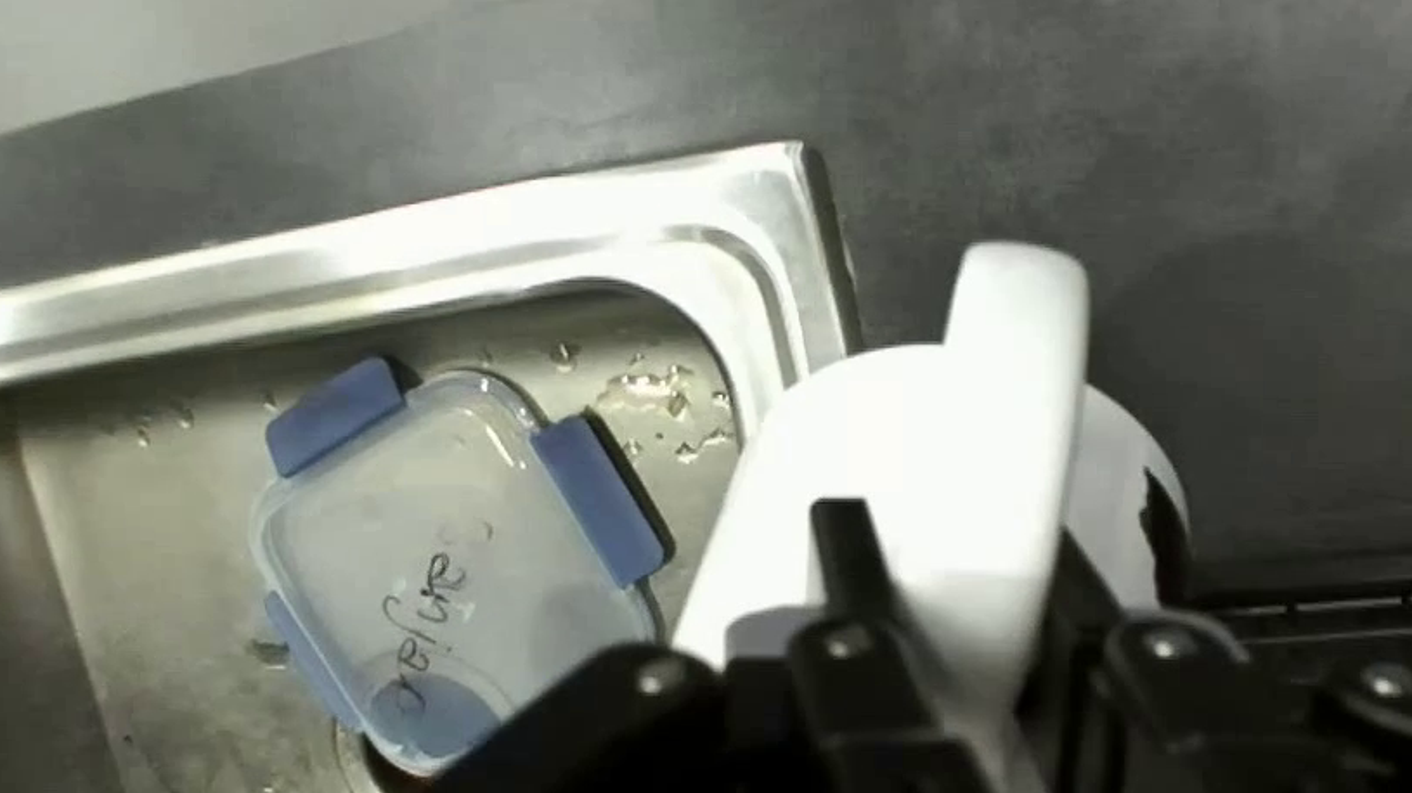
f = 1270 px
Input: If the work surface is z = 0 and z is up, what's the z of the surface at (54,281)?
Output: 0.0 inches
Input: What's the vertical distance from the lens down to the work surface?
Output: 15.6 inches
